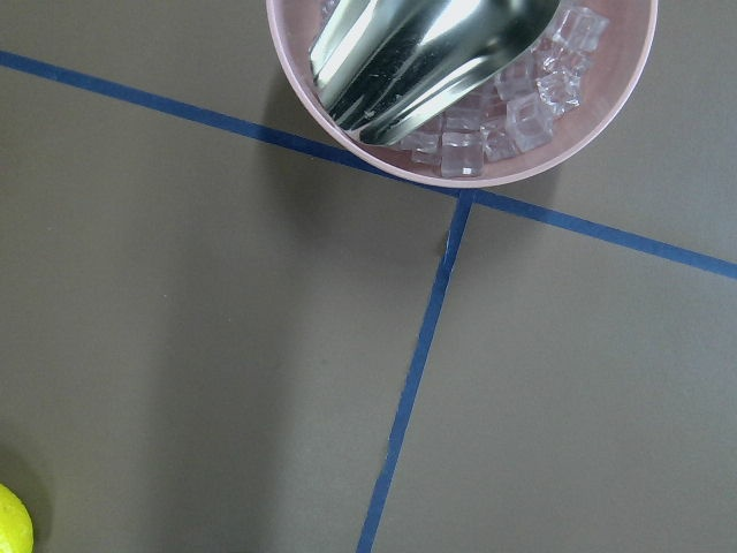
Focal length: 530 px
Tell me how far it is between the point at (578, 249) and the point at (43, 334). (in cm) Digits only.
37.6
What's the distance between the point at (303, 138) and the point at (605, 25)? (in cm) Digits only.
20.0
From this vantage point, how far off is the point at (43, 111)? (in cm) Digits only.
36.1
